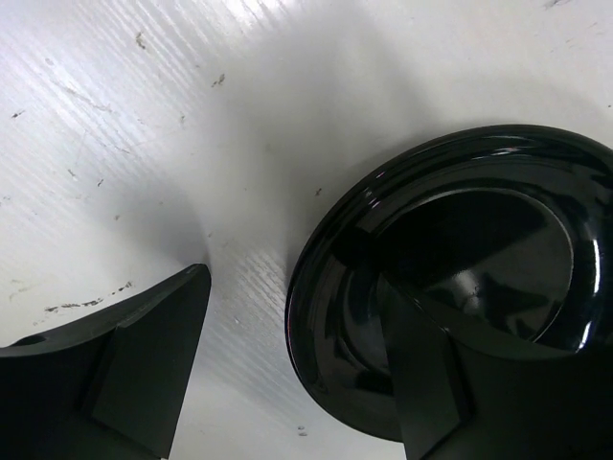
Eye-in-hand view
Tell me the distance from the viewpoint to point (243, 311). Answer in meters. ~0.161 m
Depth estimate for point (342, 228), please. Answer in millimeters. ~139 mm
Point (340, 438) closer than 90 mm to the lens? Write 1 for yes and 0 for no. 0
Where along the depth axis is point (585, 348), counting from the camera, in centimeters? ~16.1 cm
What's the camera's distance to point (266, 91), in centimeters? ~12.4 cm
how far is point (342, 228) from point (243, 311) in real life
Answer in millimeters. ~58 mm
